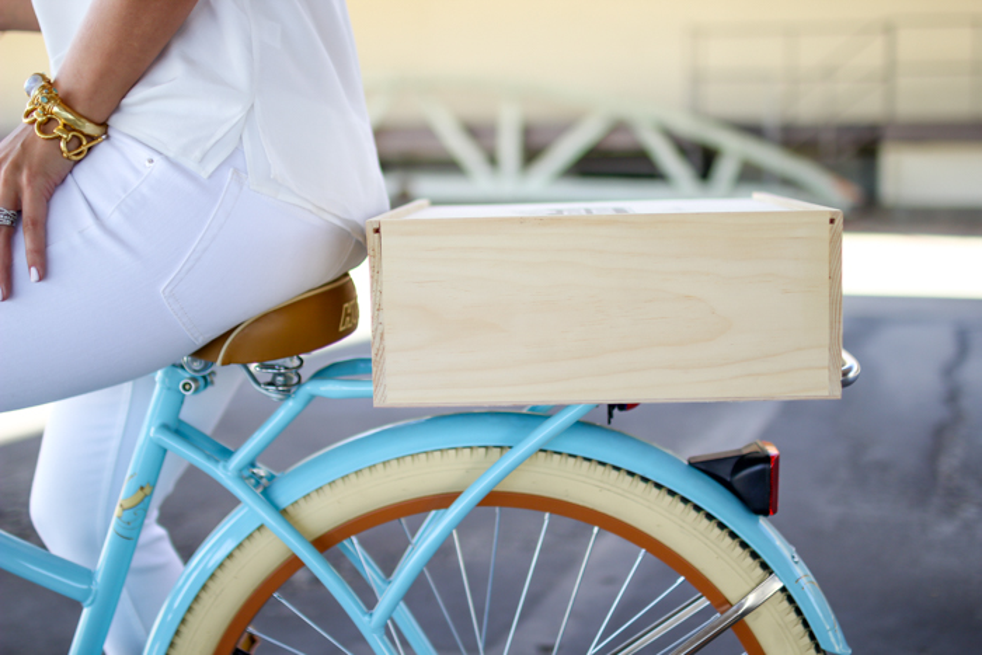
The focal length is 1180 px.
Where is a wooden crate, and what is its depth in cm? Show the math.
Pixel: (603, 303)
Opposite edges: (372, 307), (839, 299)
Span in the image = √((839 - 372)² + (307 - 299)²) = 467 px
Actual span ≈ 38.2 cm
Depth = focal length · actual span / span in the image = 1180 · 38.2 / 467 = 96.5 cm
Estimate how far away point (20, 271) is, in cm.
97.3
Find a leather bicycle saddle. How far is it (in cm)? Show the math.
Pixel: (289, 327)
Opposite edges: (198, 358), (357, 300)
Span in the image = √((357 - 198)² + (358 - 300)²) = 169 px
Actual span ≈ 15.7 cm
Depth = focal length · actual span / span in the image = 1180 · 15.7 / 169 = 109.6 cm
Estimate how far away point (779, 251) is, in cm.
94.7
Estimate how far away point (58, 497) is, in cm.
124.5
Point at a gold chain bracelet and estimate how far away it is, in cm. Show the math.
Pixel: (63, 117)
Opposite edges: (24, 84), (90, 147)
Span in the image = √((90 - 24)² + (147 - 84)²) = 91 px
Actual span ≈ 7.6 cm
Depth = focal length · actual span / span in the image = 1180 · 7.6 / 91 = 98.5 cm
